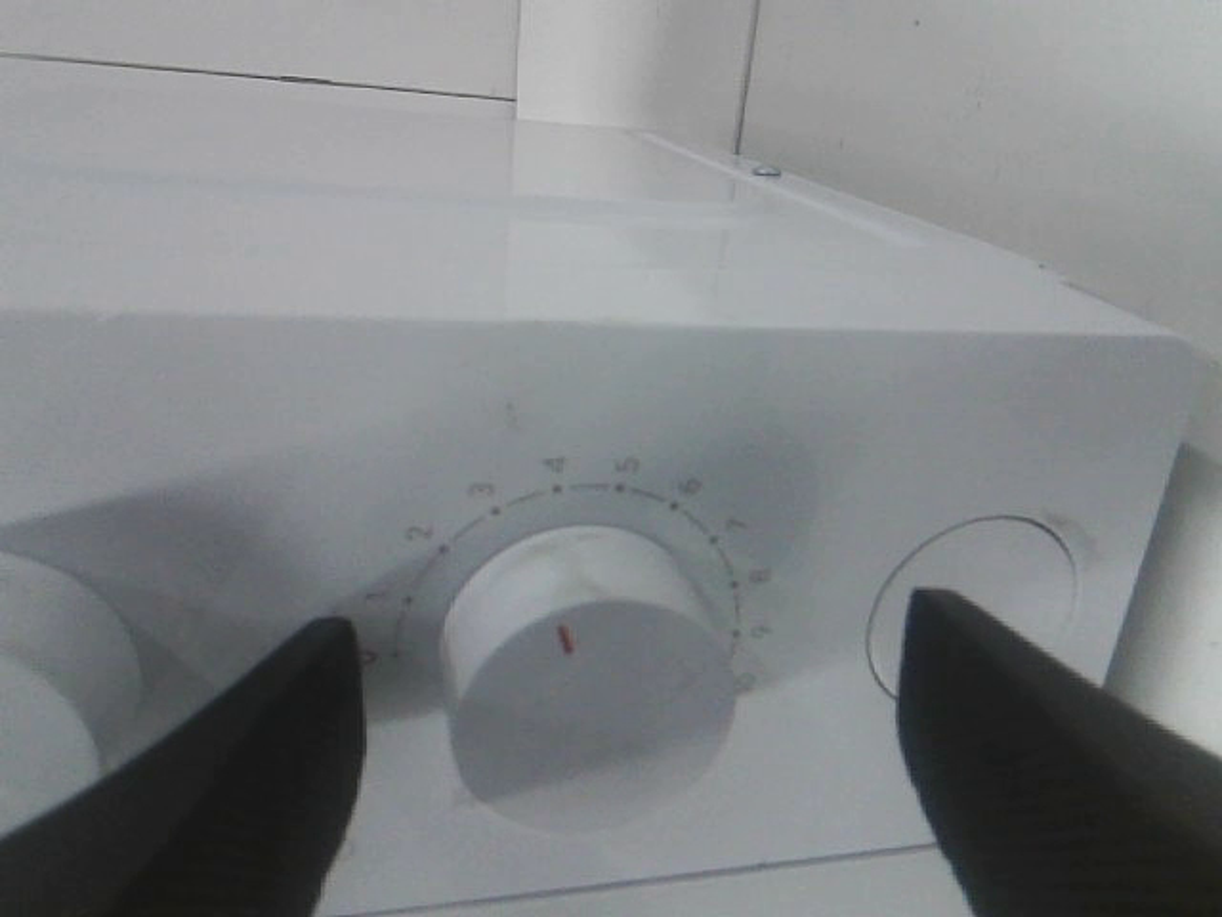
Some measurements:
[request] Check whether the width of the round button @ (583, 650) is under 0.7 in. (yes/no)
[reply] No
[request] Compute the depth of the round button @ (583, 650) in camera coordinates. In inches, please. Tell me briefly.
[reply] 5 in.
